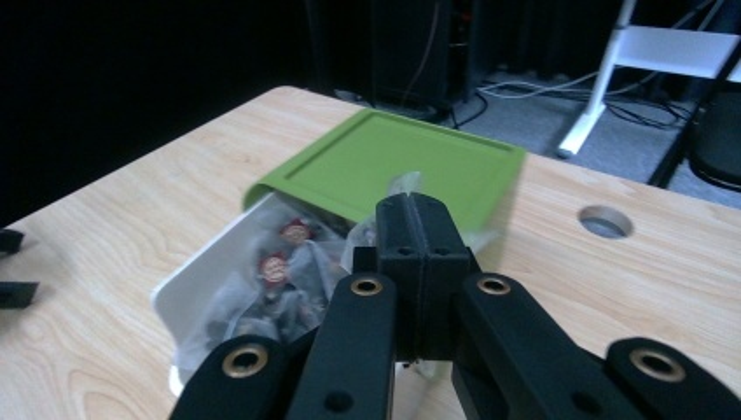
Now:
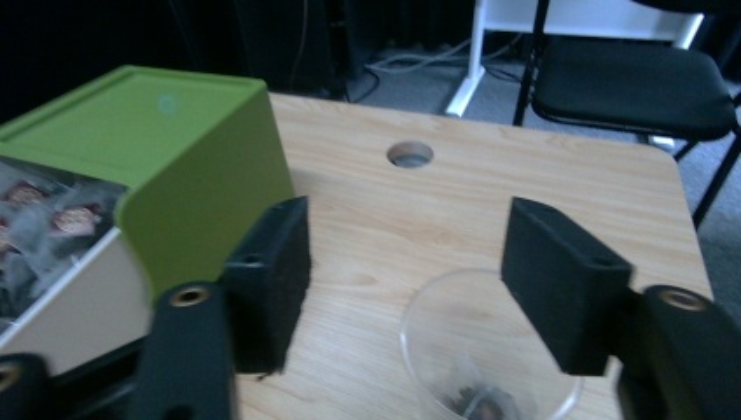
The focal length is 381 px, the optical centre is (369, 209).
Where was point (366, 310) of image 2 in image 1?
hidden
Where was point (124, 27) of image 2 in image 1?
[266, 32]
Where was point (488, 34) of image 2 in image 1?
[617, 70]
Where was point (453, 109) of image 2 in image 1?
[567, 145]
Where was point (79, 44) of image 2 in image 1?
[229, 46]
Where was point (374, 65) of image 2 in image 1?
[484, 88]
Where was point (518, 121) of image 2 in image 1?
[665, 177]
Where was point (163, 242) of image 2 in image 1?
hidden
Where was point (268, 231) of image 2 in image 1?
on the gripper
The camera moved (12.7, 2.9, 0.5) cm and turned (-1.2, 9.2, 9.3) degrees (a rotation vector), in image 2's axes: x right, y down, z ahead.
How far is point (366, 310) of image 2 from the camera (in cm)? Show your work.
Same point in image 1: hidden, so can't triangulate
Estimated depth ≈ 27.2 cm
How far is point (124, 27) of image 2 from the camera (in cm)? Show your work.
Same point in image 1: (266, 32)
Lens distortion: small
Corrected for the turn = (266, 32) rotated by (1.2, -9.2, -9.3) degrees = (165, 36)
Shift in x = 165 - 124 = 41 px
Pixels from centre = 165 - 369 = -204 px
Depth = (focal length × move right - pixels from centre × move ahead) / shift = (381 × 12.7 - (-204) × 0.5) / 41 = (4838.7 - (-102)) / 41 = 4940.7 / 41 = 120.5 cm
